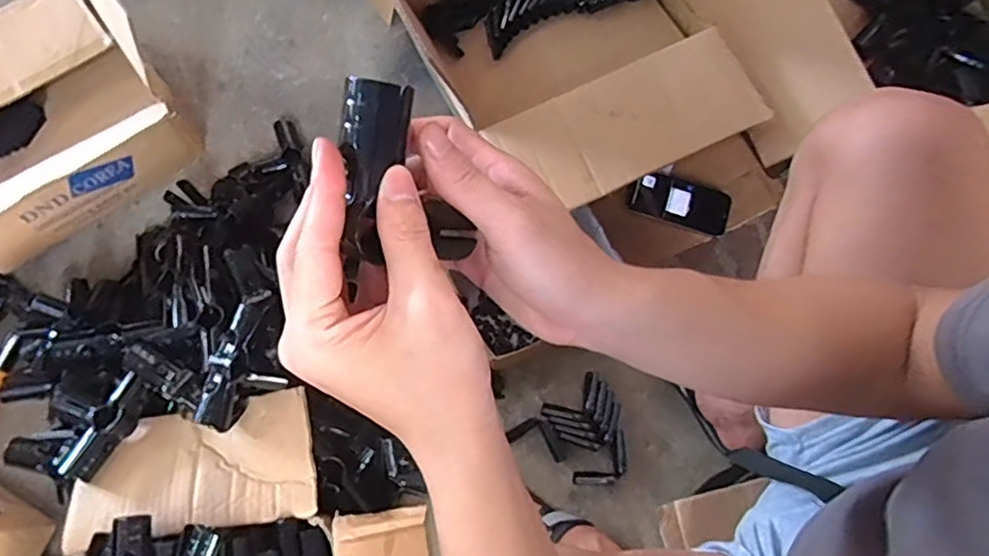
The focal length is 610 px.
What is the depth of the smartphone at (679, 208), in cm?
86.6
